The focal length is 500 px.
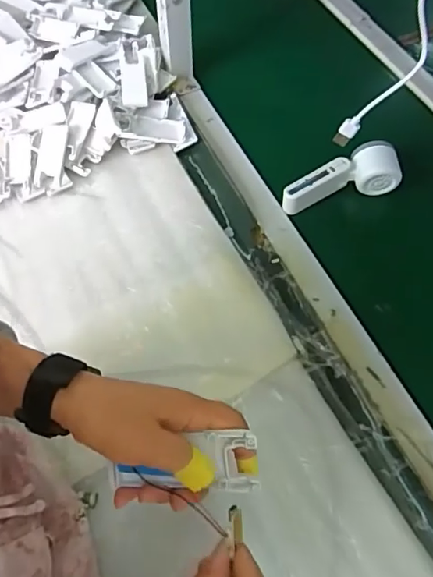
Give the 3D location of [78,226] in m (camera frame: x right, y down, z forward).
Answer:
(-0.190, -0.087, 0.666)

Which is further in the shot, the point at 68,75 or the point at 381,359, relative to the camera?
the point at 68,75

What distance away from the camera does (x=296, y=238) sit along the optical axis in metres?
0.679

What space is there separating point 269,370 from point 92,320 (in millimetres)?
217

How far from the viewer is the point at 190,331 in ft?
1.984

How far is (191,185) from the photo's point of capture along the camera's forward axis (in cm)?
70.5

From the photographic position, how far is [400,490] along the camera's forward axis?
0.538 meters

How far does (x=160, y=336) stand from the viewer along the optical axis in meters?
0.601

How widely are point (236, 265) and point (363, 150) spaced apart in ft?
0.781

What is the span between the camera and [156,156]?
2.375 ft

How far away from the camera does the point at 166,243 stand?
0.655m

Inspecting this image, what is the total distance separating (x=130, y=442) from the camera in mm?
314

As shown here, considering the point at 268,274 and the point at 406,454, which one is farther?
the point at 268,274

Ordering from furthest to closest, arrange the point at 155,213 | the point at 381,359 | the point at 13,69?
the point at 13,69 → the point at 155,213 → the point at 381,359

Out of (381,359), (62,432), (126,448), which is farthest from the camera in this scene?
(381,359)

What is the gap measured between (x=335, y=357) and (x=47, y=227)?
405mm

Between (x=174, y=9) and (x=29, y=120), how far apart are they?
271 mm

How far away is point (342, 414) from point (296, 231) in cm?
24.3

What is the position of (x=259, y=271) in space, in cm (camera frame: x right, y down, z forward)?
(5.1, -2.5, 64.6)

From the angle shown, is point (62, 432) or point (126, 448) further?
point (62, 432)

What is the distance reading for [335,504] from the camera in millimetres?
529

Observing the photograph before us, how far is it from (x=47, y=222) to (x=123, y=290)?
15.5 centimetres

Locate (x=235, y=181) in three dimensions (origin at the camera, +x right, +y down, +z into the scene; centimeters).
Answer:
(2.4, -15.6, 71.2)
